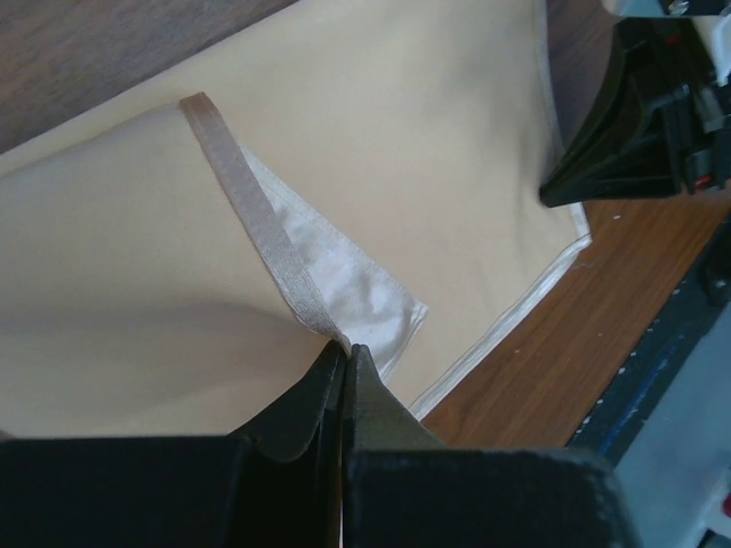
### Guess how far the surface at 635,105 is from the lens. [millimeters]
Approximately 209 millimeters.

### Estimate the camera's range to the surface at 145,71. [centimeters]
Its depth is about 17.1 centimeters.

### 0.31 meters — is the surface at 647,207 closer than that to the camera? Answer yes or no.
No

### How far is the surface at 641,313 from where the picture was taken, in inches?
Looks like 17.9 inches.

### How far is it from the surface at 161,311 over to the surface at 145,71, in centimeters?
About 9.6 centimeters apart.

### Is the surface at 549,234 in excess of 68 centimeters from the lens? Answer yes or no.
No

